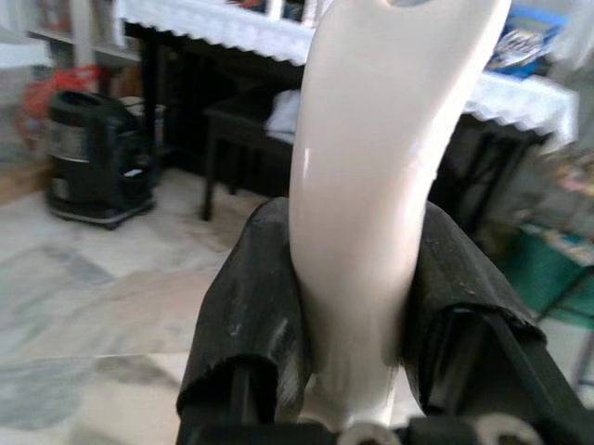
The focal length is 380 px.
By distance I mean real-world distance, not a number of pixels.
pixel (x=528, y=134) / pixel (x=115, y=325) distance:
48.7 inches
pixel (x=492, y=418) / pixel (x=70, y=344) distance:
41.2 inches
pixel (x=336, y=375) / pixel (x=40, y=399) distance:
39.8 inches
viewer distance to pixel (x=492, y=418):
2.7 inches
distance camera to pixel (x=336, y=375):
2.7 inches
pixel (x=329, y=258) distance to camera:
2.4 inches
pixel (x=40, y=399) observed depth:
32.2 inches
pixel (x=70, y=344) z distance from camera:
35.3 inches
